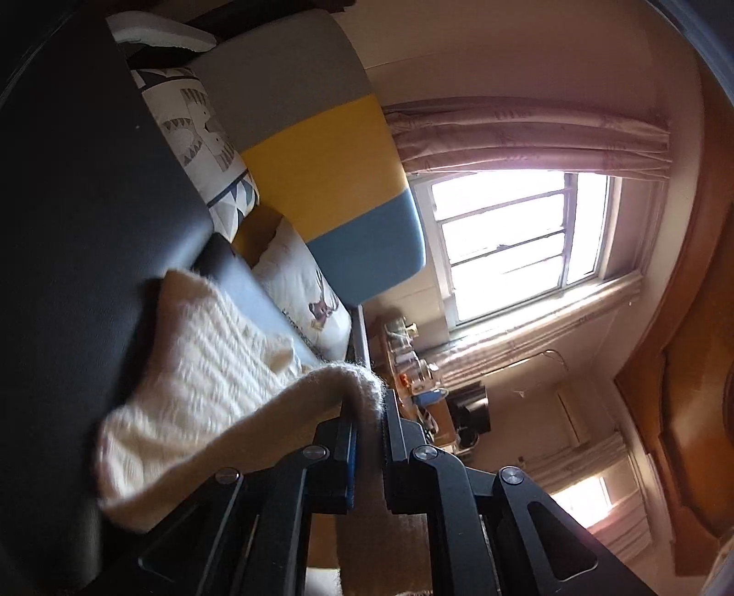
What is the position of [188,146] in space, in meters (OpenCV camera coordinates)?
(-0.352, -0.347, 0.393)

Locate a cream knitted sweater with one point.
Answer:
(202, 366)

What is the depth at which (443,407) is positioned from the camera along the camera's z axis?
2366mm

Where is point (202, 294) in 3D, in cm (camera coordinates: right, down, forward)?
(-14.3, -2.4, 21.4)

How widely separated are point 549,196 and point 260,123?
151.7cm

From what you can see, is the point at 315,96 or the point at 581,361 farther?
the point at 581,361

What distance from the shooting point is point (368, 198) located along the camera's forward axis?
0.88 metres

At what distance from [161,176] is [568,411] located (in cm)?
370.4

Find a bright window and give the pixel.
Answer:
(518, 243)

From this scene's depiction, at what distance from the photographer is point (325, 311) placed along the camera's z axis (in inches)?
34.83

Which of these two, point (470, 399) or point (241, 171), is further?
point (470, 399)

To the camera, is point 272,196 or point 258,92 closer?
point 258,92

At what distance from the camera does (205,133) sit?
0.44 m

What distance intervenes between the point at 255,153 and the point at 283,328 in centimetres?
57.3

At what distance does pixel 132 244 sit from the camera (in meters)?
0.18

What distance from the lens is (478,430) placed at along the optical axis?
265.1 cm

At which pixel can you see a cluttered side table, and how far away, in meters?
[414,371], 1.591 meters

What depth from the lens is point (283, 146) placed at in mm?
676

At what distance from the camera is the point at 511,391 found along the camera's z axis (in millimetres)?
2617

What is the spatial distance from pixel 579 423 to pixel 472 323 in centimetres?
211.3
